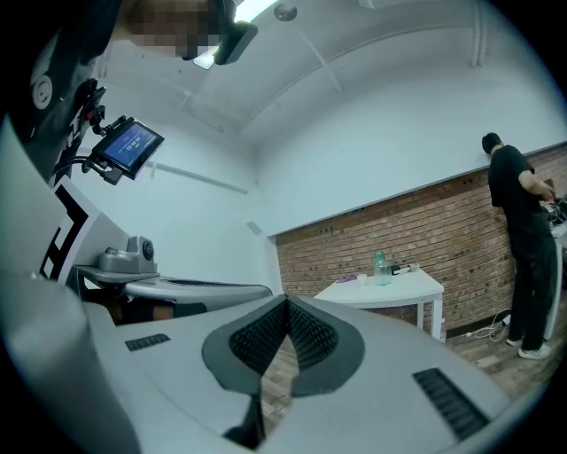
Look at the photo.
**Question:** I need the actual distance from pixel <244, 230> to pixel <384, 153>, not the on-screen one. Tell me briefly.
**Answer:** About 184.1 cm, straight-line.

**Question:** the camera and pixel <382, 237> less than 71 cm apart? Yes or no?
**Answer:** no

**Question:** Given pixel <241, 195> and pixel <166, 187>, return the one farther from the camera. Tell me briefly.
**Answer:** I'd go with pixel <241, 195>.

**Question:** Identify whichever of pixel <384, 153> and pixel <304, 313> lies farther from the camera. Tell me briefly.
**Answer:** I'd go with pixel <384, 153>.

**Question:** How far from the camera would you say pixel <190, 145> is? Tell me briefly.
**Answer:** It's 134.1 cm away.

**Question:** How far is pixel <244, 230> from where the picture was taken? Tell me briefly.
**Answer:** Looks like 178.3 cm.

